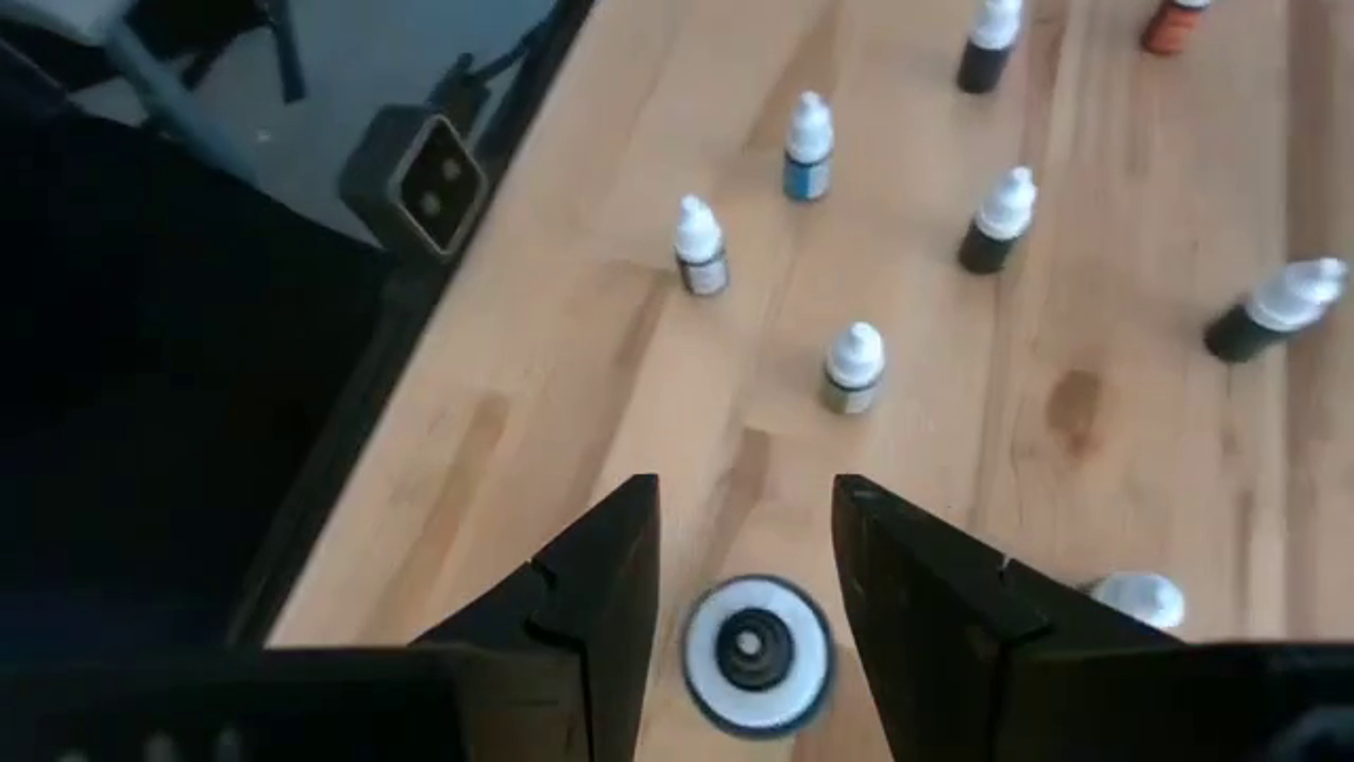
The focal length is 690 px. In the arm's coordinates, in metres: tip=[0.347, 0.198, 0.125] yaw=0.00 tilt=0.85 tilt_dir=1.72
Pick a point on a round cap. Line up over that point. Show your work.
Round cap: pixel (745, 650)
Spot straight below the gripper: (782, 619)
Error right in the picture ≈ -0.012 m
Error up in the picture ≈ -0.008 m
Picture right, in the arm's axes = (cos(yaw), sin(yaw)) = (cos(0.00), sin(0.00)) = (1.000, 0.000)
Picture up, in the arm's axes = (-sin(yaw), cos(yaw)) = (0.000, 1.000)
Move = error right × picture right + error up × picture up = -0.012 × (1.000, 0.000) + (-0.008) × (0.000, 1.000) = (-0.012, -0.008) m
Goal = tip + move = (0.347, 0.198) + (-0.012, -0.008) = (0.335, 0.190) m
Length of the move = √((-0.012)² + (-0.008)²) = 0.014 m
Already lined up (within 0.02 m)? 0.014 < 0.02, so yes
